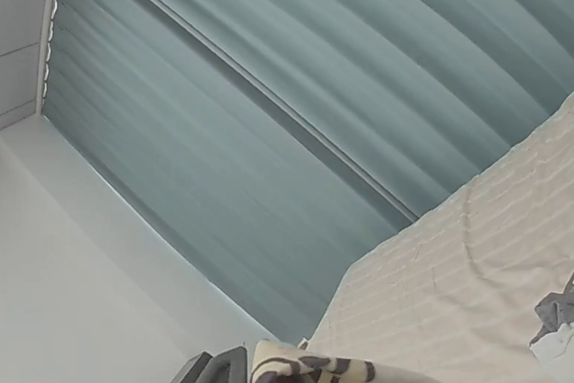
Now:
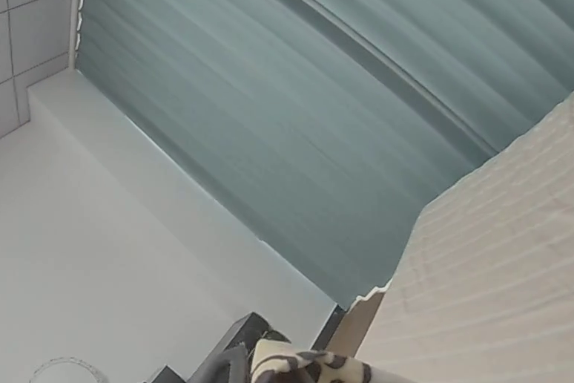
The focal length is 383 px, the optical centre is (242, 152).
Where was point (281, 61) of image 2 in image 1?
[226, 127]
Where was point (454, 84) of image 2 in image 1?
[377, 158]
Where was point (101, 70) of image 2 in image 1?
[65, 118]
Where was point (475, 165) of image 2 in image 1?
[393, 232]
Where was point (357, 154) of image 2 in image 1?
[295, 213]
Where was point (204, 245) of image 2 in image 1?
[159, 288]
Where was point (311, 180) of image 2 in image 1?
[255, 233]
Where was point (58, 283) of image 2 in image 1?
[22, 321]
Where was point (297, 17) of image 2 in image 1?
[240, 91]
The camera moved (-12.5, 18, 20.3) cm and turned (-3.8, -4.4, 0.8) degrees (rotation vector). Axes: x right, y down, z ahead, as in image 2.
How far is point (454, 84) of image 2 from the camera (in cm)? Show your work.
Same point in image 1: (377, 158)
Lens distortion: too large to triangulate
Depth by eye ~ 143.0 cm
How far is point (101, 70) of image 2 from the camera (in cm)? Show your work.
Same point in image 1: (65, 118)
Lens distortion: too large to triangulate
Depth by eye ~ 289.3 cm
